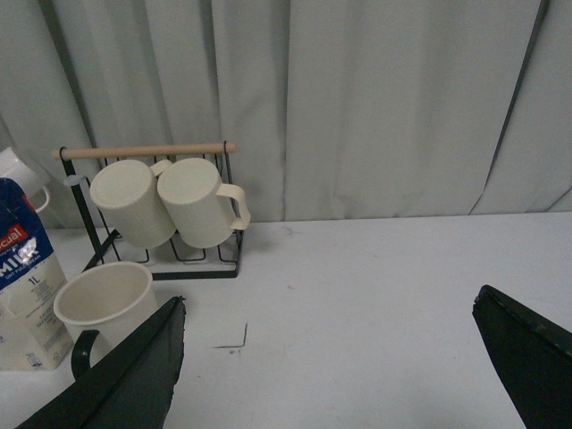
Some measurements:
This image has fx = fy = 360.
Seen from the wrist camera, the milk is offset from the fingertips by 0.26m to the left.
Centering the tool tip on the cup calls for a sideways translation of 0.22m to the left.
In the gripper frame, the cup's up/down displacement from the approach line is 0.21m down.
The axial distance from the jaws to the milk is 0.18m.
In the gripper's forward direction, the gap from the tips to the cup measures 0.22m.
